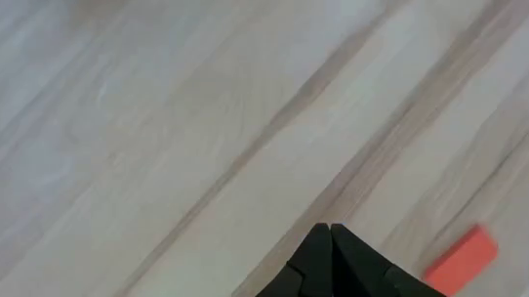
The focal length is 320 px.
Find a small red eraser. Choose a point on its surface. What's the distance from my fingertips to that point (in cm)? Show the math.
Where the fingertips would meet: pixel (325, 234), depth ≈ 11.0 cm
Small red eraser: pixel (460, 265), depth ≈ 18.3 cm
Forward = object depth − fingertip depth = 18.3 − 11.0 = 7.3 cm
Right of the fingertips ≈ 8.5 cm
Down from the fingertips ≈ 3.1 cm
Straight-line distance = √(forward² + right² + down²) = √(7.3² + 8.5² + 3.1²) = 11.6 cm
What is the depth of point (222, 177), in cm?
16.7
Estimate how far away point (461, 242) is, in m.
0.185
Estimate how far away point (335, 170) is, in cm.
17.6
